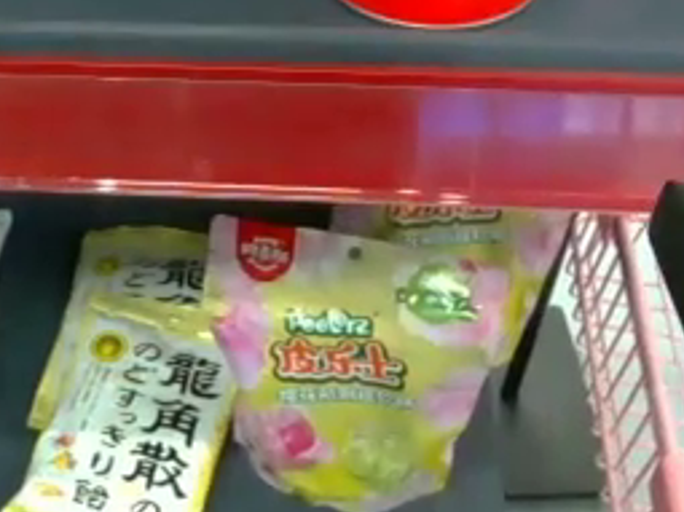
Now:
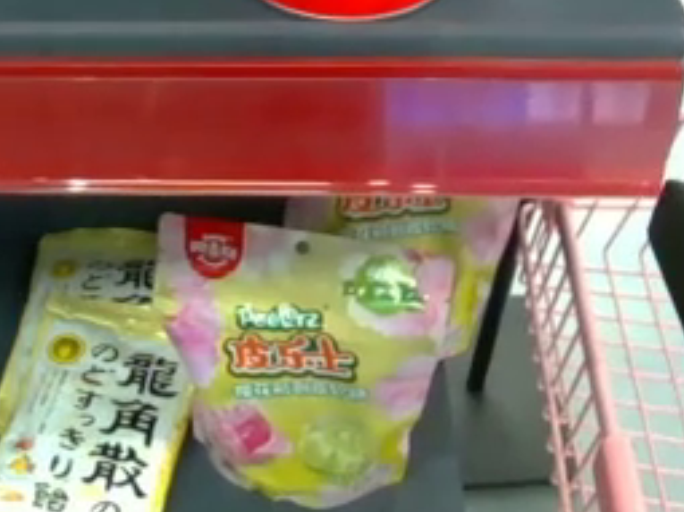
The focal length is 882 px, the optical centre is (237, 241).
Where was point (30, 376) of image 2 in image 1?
[72, 372]
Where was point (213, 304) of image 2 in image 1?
[262, 307]
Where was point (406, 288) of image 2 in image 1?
[459, 297]
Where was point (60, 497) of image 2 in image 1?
[100, 494]
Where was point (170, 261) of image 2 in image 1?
[220, 262]
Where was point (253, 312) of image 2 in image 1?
[303, 316]
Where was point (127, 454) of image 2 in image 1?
[168, 454]
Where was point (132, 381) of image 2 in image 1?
[174, 381]
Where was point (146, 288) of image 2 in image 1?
[190, 288]
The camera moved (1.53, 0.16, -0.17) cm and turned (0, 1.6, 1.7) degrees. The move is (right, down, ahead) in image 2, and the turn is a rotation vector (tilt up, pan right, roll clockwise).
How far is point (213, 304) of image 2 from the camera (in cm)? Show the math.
In image 1: (262, 307)
Lens distortion: small
Corrected for the turn = (262, 307) rotated by (0, -1.6, -1.7) degrees = (239, 307)
Disparity in x = 239 - 213 = 26 px
Pixels from centre = 239 - 237 = 2 px
Depth = (focal length * move right - pixels from centre * move ahead) / disparity = (882 * 1.53 - 2 * (-0.17)) / 26 = (1349.46 - (-0.34)) / 26 = 1349.8 / 26 = 51.9 cm
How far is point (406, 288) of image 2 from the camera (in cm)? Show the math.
In image 1: (459, 297)
Lens distortion: small
Corrected for the turn = (459, 297) rotated by (0, -1.6, -1.7) degrees = (435, 290)
Disparity in x = 435 - 406 = 29 px
Pixels from centre = 435 - 237 = 198 px
Depth = (focal length * move right - pixels from centre * move ahead) / disparity = (882 * 1.53 - 198 * (-0.17)) / 29 = (1349.46 - (-33.66)) / 29 = 1383.12 / 29 = 47.7 cm
